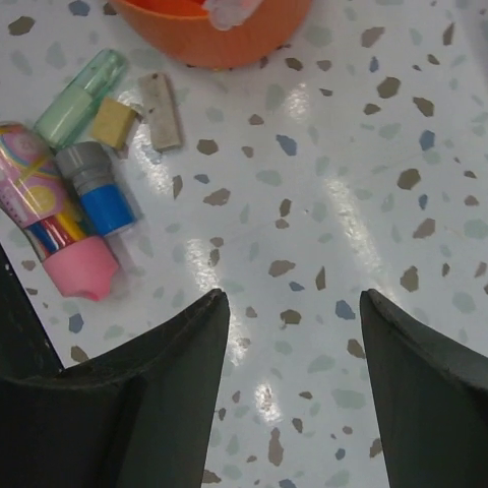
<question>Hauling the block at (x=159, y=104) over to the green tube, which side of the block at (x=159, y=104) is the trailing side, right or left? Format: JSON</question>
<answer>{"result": "right"}</answer>
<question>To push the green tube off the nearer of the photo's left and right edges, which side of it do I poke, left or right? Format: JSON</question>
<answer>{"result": "right"}</answer>
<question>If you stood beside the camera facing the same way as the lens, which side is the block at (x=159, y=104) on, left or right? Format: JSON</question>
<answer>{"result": "left"}</answer>
